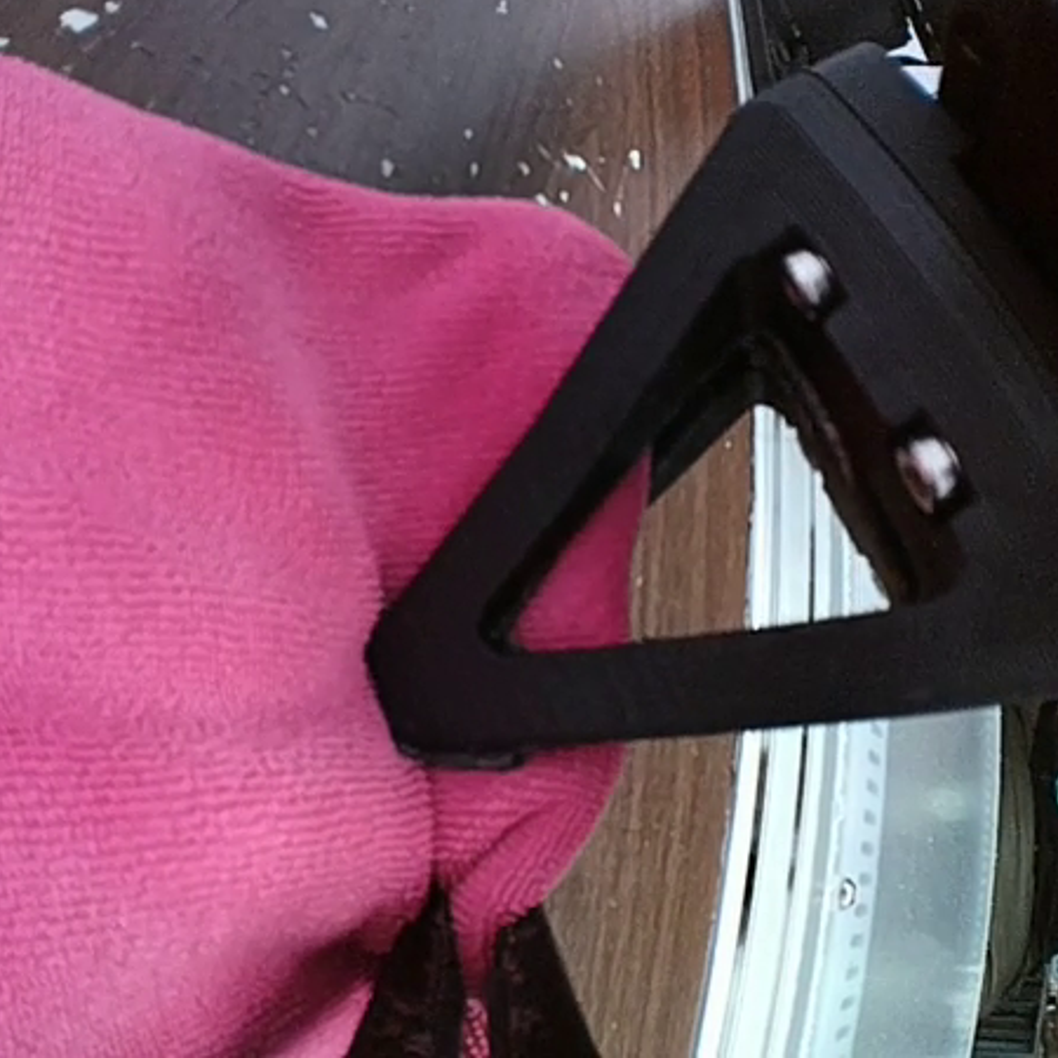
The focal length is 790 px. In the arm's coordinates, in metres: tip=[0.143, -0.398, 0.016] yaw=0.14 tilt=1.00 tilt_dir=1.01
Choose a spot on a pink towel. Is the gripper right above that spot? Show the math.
Pink towel: at (92, 410)
Spot straight below the gripper: (472, 927)
Error right in the image ≈ -0.054 m
Error up in the image ≈ 0.053 m
Image right, in the arm's axes = (cos(yaw), sin(yaw)) = (cos(0.14), sin(0.14)) = (0.990, 0.140)
Image up, in the arm's axes = (-sin(yaw), cos(yaw)) = (-0.140, 0.990)
Move = error right * image right + error up * image up = -0.054 * (0.990, 0.140) + 0.053 * (-0.140, 0.990) = (-0.061, 0.045) m
New position = tip + move = (0.143, -0.398) + (-0.061, 0.045) = (0.082, -0.353) m
Length of the move = sqrt((-0.061)^2 + 0.045^2) = 0.076 m
Lined up (within 0.02 m)? 0.076 >= 0.02, so no
